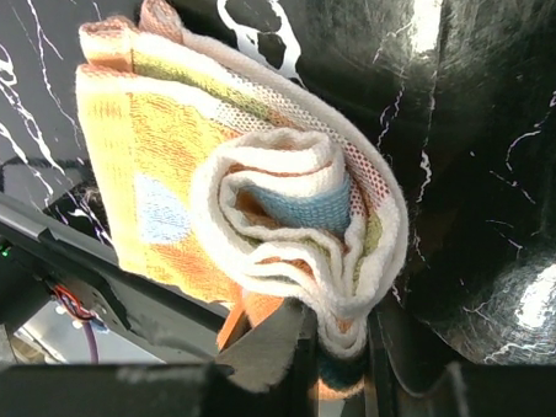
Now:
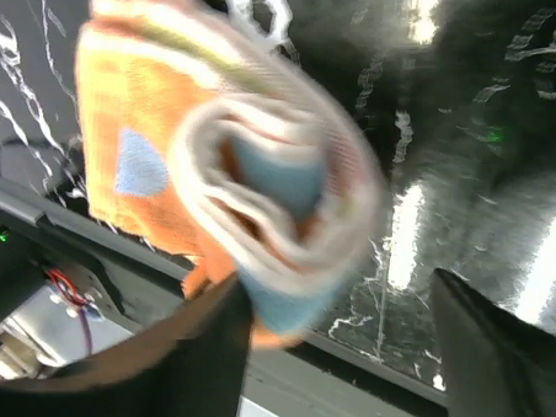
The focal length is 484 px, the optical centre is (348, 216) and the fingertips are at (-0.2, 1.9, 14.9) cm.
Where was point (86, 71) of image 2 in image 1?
[89, 117]
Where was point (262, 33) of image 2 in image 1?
[273, 66]
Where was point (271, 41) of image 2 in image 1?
[283, 73]
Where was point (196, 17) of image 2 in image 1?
[191, 47]
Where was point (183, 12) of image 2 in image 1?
[177, 43]
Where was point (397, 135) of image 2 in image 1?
[423, 177]
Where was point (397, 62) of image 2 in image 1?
[421, 102]
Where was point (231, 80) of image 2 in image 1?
[237, 108]
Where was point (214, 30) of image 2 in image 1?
[212, 59]
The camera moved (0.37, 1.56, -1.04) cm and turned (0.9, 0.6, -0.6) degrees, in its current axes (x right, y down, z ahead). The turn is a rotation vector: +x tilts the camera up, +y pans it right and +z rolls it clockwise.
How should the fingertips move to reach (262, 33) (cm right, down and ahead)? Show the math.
Match in image 1: (273, 66)
Lens distortion: small
Corrected for the turn = (273, 66) rotated by (-0.9, -0.6, 0.6) degrees = (270, 73)
Disparity in y = 73 - 33 = 40 px
Pixels from centre = 73 - 216 = -143 px
Depth = (focal length * move down - pixels from centre * move ahead) / disparity = (484 * 1.56 - (-143) * (-1.04)) / 40 = (755.04 - 148.72) / 40 = 606.32 / 40 = 15.2 cm
Right of the camera = (x - centre x) * depth / focal length = (262 - 348) * 15.2 / 484 = -2.7 cm
Down from the camera = (y - centre y) * depth / focal length = (33 - 216) * 15.2 / 484 = -5.7 cm
From the fingertips = (right, down, depth) - fingertips = (-2.7, -5.7, 15.2) - (-0.2, 1.9, 14.9) = (-2.5, -7.6, 0.3) cm
Between the fingers? no
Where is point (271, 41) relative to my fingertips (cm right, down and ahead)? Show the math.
Match in image 1: (283, 73)
Lens distortion: small
Corrected for the turn = (283, 73) rotated by (-0.9, -0.6, 0.6) degrees = (280, 80)
Disparity in y = 80 - 41 = 39 px
Pixels from centre = 80 - 216 = -136 px
Depth = (focal length * move down - pixels from centre * move ahead) / disparity = (484 * 1.56 - (-136) * (-1.04)) / 39 = (755.04 - 141.44) / 39 = 613.6 / 39 = 15.7 cm
Right of the camera = (x - centre x) * depth / focal length = (271 - 348) * 15.7 / 484 = -2.5 cm
Down from the camera = (y - centre y) * depth / focal length = (41 - 216) * 15.7 / 484 = -5.7 cm
From the fingertips = (right, down, depth) - fingertips = (-2.5, -5.7, 15.7) - (-0.2, 1.9, 14.9) = (-2.3, -7.6, 0.8) cm
Between the fingers? no
